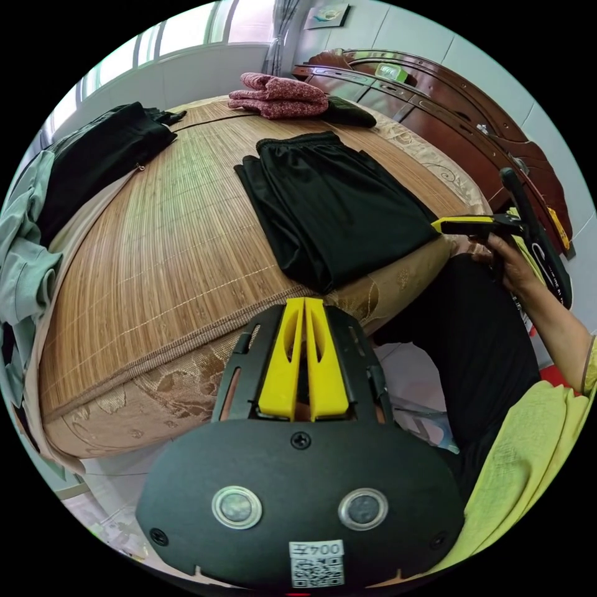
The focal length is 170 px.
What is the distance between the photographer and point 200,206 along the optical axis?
279 mm

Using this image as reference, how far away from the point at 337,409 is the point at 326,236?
25.6 cm

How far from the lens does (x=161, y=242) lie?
9.42 inches

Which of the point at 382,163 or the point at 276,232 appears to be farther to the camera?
the point at 382,163

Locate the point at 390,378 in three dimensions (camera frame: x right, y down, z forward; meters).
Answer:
(0.565, 0.472, 0.987)

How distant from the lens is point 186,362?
0.19 meters

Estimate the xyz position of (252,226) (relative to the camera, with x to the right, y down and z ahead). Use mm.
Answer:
(-85, -134, 275)

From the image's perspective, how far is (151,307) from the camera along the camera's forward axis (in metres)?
0.20

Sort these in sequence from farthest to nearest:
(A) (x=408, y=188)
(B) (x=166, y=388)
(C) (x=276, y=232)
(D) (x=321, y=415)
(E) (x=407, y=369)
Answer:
(E) (x=407, y=369) > (A) (x=408, y=188) > (C) (x=276, y=232) > (B) (x=166, y=388) > (D) (x=321, y=415)

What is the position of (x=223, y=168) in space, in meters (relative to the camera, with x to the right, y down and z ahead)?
(-0.201, -0.346, 0.339)

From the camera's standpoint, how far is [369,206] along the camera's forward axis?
0.32 metres

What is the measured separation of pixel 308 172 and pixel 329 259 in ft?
0.75

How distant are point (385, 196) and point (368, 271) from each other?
9.09 inches

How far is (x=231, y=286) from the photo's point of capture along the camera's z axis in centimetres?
22.8

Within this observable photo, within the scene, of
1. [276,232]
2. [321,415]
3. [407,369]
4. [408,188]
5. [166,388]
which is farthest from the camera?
[407,369]

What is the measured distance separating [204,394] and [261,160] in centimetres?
46.8

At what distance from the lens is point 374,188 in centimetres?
33.8

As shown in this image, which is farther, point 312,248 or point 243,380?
point 312,248

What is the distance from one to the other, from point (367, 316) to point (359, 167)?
37.3 cm

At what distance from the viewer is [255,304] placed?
22.4 centimetres

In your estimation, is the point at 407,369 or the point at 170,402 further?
the point at 407,369

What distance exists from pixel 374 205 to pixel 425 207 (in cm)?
20.9

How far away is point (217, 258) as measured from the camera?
242 millimetres
